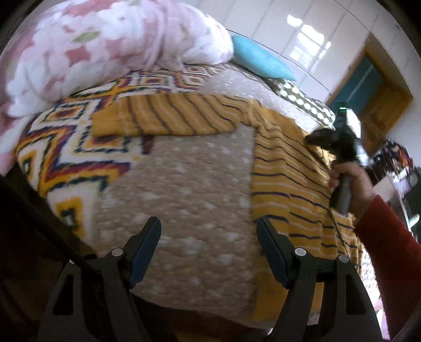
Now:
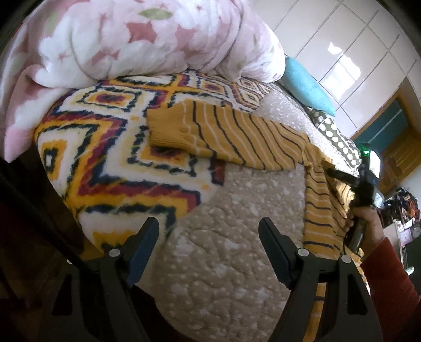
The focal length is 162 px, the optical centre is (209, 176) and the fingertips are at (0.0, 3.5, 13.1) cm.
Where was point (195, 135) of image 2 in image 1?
[128, 121]
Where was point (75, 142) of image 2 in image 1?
[41, 149]
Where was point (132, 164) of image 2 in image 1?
[78, 153]
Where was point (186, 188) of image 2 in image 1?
[119, 161]
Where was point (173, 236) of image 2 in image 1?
[102, 195]
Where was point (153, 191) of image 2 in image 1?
[93, 167]
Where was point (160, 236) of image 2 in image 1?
[94, 197]
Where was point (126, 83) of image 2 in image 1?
[78, 98]
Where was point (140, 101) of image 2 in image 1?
[88, 108]
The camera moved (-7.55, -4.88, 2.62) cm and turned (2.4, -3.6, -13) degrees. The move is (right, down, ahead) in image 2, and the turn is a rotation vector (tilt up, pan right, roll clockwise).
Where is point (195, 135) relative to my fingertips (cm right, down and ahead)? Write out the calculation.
In image 1: (128, 121)
Lens distortion: too large to triangulate
Depth ≈ 21.0 cm
Right of the camera ≈ -1.8 cm
Down from the camera ≈ -5.5 cm
Offset = (right, down, depth) − fingertips = (-1.8, -5.5, 21.0) − (0.0, 3.5, 13.1) = (-1.8, -9.0, 7.9) cm
Between the fingers? no
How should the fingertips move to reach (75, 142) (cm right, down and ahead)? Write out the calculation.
In image 1: (41, 149)
Lens distortion: too large to triangulate
Depth ≈ 12.3 cm
Right of the camera ≈ -13.9 cm
Down from the camera ≈ -3.6 cm
Offset = (right, down, depth) − fingertips = (-13.9, -3.6, 12.3) − (0.0, 3.5, 13.1) = (-13.9, -7.1, -0.8) cm
Between the fingers? no
